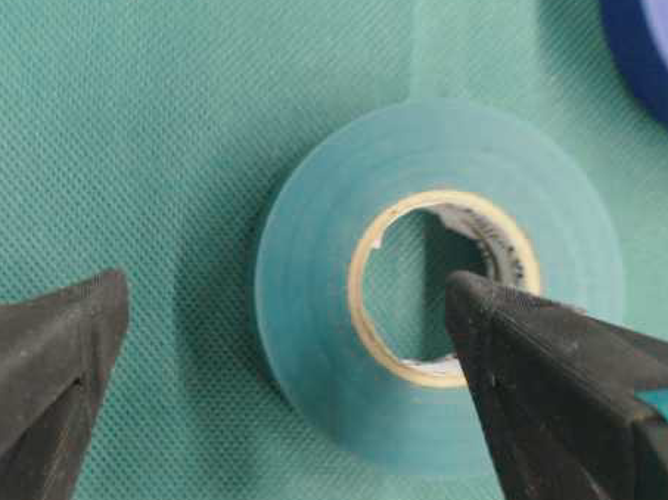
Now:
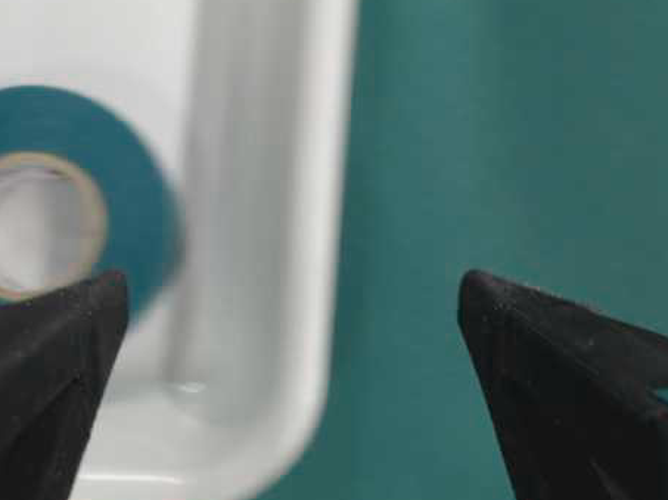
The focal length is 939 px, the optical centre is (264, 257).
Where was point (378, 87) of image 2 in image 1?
out of view
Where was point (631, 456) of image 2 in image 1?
on the gripper
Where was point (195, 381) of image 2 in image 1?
out of view
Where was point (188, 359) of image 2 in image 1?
out of view
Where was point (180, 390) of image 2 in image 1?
out of view
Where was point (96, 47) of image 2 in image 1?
out of view
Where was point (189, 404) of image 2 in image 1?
out of view
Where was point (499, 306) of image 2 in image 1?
on the gripper
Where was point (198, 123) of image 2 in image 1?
out of view
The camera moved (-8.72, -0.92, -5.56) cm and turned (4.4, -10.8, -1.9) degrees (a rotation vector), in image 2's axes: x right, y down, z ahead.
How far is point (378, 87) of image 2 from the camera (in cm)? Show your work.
In image 1: out of view, so can't triangulate
Depth by eye ~ 24.4 cm
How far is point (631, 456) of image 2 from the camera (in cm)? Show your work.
In image 1: it moves with the camera, so can't triangulate
Depth by eye ~ 10.0 cm
